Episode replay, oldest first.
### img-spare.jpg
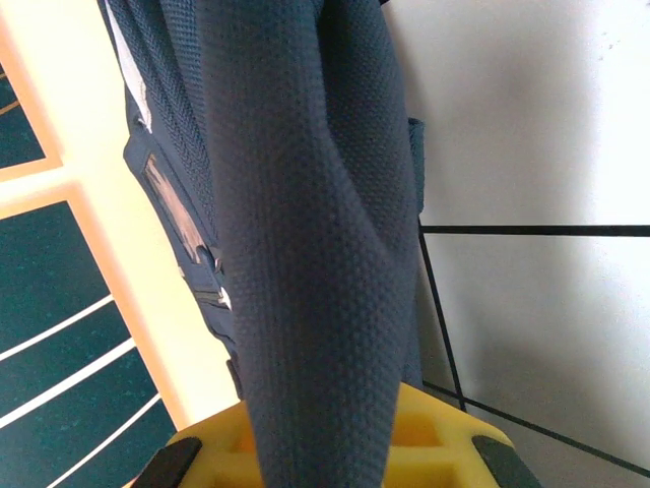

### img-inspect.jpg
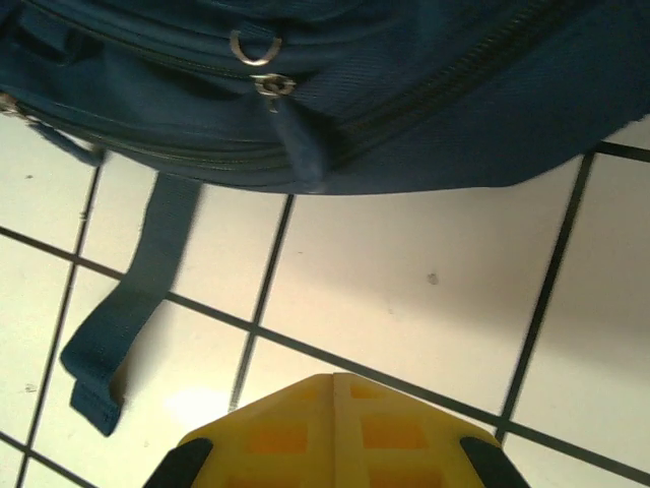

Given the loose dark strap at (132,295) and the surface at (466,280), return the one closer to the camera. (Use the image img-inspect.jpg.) surface at (466,280)
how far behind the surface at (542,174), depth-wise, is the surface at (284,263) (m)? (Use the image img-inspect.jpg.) 0.026
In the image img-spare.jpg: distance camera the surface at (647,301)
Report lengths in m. 0.129
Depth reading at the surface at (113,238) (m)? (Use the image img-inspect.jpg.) 0.188
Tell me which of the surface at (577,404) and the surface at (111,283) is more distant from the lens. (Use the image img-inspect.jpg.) surface at (111,283)
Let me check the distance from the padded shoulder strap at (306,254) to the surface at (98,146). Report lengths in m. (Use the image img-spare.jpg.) 0.433
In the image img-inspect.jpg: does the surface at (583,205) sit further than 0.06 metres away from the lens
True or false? true
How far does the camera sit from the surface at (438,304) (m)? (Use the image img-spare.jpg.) 0.205
